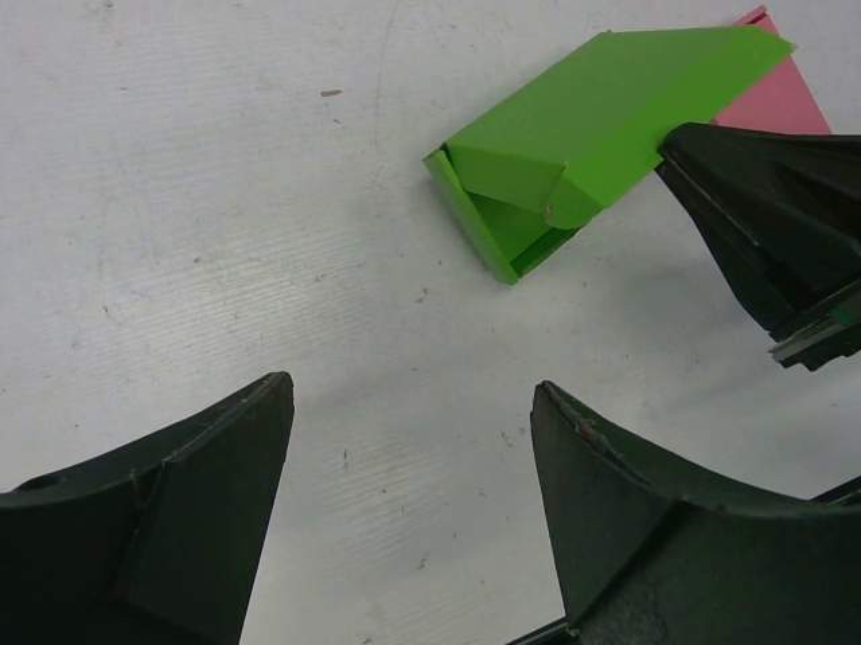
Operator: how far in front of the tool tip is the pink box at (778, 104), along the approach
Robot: Close to 26.0cm.
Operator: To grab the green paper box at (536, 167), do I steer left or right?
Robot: My answer: right.
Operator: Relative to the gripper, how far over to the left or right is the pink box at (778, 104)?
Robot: Just about 23.5cm to the right.
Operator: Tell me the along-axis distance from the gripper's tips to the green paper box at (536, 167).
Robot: About 9.8cm.
